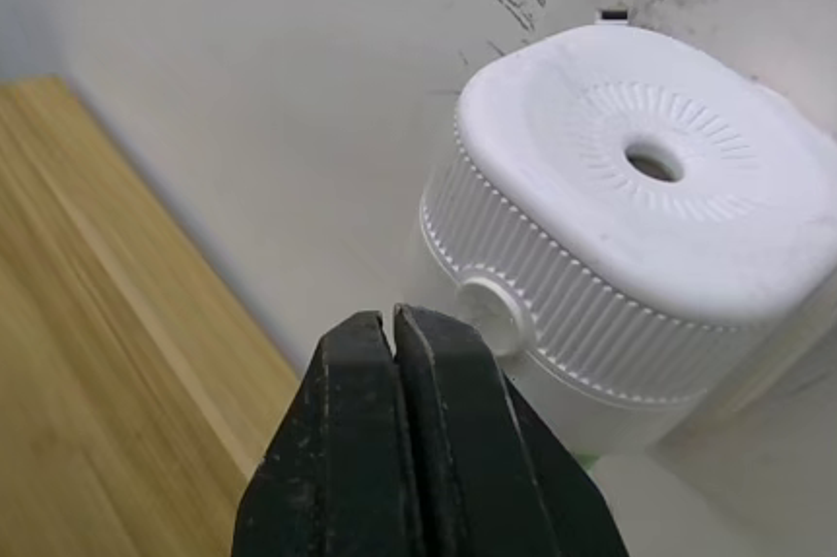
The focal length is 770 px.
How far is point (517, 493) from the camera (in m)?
0.06
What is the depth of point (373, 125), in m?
0.30
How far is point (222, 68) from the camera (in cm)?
40.6
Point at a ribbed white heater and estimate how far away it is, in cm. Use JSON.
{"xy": [630, 206], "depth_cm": 10.8}
